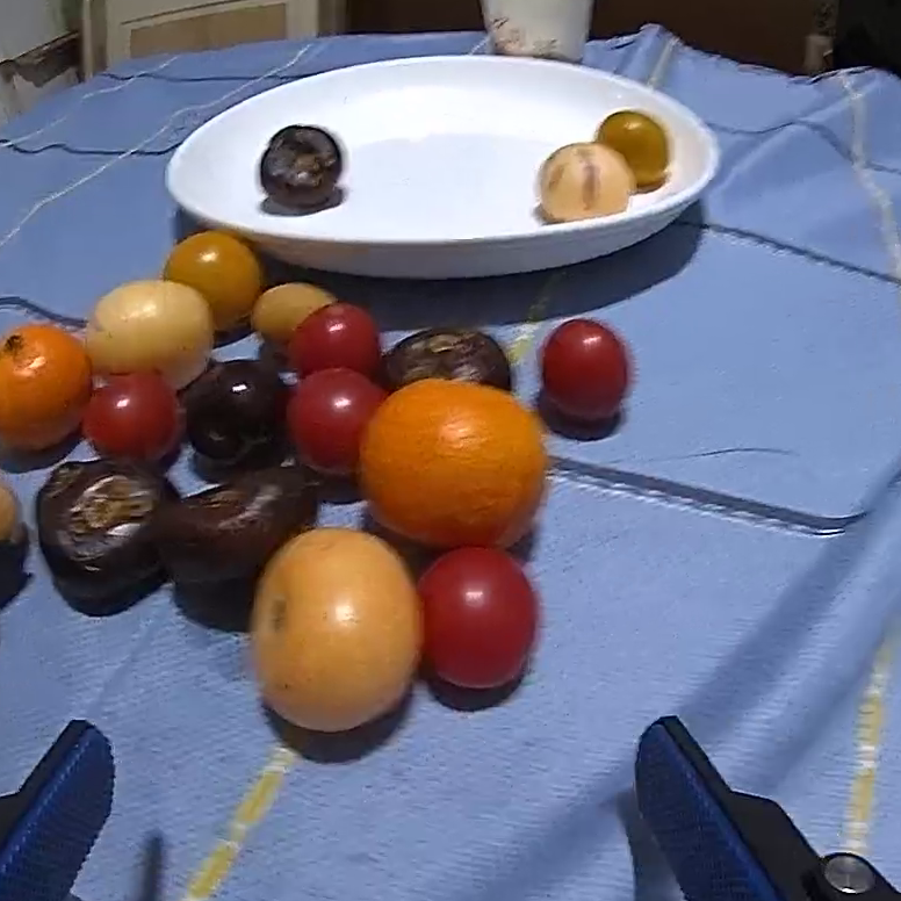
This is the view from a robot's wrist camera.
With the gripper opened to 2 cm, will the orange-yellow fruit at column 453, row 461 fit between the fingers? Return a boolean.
false
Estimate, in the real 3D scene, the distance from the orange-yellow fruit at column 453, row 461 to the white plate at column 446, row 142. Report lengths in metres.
0.269 m
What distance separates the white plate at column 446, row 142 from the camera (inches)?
13.4 in
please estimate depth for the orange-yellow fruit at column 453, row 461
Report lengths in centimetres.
15.5 cm
